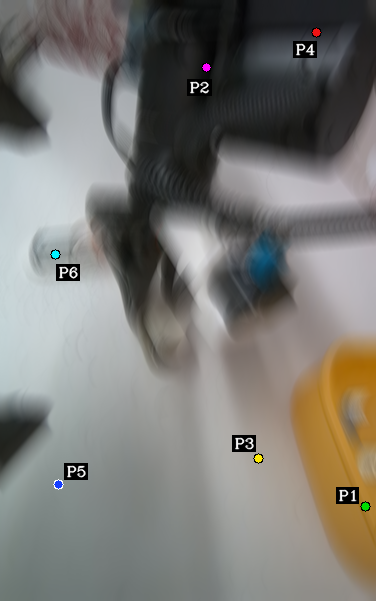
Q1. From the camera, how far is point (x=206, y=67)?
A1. ~0.138 m.

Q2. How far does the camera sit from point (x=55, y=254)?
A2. ~0.260 m.

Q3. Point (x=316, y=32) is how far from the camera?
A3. ~0.101 m.

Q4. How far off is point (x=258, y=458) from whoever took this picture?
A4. ~0.234 m.

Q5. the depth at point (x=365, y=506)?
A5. ~0.176 m.

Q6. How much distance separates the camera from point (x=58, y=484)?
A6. ~0.188 m.

